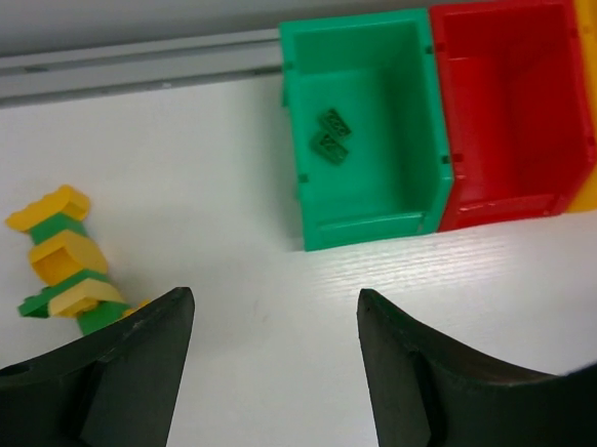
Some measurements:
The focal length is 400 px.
Is a small rightward camera yaw a good way to centre the red bin at column 508, row 53? -> yes
If the frame stays fixed, which way must the picture move to put the red bin at column 508, row 53 in the centre, right or left? -> left
